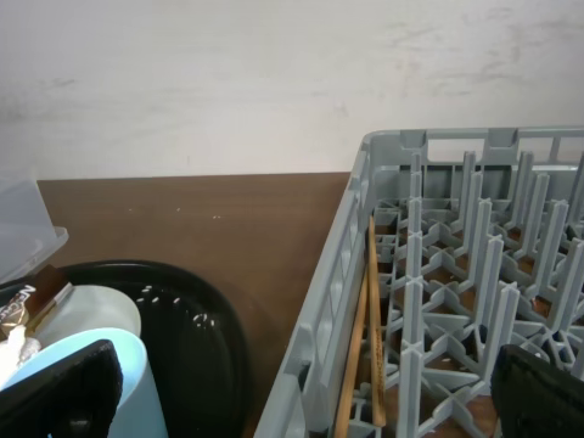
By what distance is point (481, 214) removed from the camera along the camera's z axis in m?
0.318

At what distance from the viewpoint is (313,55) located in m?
0.557

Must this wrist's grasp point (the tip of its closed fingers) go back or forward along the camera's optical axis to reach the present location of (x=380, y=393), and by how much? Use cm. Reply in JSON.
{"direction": "forward", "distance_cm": 15.2}

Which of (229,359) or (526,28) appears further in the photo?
(526,28)

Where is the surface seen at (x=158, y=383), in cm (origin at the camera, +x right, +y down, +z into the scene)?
(-10.4, 12.9, 31.1)

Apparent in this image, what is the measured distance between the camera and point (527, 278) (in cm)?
33.7

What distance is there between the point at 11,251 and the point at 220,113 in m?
0.337

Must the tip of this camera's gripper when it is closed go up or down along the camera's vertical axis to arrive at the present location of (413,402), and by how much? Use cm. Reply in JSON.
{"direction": "down", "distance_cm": 6.2}

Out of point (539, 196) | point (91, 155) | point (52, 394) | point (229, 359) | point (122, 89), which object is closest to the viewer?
point (52, 394)

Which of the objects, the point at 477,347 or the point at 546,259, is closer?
the point at 477,347

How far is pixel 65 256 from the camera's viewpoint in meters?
0.505

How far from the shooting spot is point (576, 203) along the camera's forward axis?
15.66 inches

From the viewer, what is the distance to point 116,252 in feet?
1.640

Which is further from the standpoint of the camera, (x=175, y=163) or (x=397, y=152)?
(x=175, y=163)

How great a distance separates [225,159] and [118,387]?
58.7 cm

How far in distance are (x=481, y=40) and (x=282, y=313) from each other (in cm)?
43.3

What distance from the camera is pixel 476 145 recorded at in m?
0.467

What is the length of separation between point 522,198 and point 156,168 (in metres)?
0.567

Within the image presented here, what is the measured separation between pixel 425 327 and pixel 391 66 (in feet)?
1.253

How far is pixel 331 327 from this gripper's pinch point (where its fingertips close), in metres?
0.160

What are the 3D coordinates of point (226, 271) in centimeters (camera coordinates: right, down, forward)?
(-7.1, 5.8, 43.5)

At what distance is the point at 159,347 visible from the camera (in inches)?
13.60

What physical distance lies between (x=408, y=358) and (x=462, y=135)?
33.8 cm

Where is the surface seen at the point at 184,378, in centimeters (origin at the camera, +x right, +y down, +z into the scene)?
(-8.4, 12.5, 31.1)

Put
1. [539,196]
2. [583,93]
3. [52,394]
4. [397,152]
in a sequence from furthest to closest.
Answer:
[583,93] > [397,152] > [539,196] > [52,394]

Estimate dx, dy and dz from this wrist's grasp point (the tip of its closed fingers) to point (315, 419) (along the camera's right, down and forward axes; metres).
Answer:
(0.010, 0.072, 0.114)

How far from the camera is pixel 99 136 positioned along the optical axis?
69.4 cm
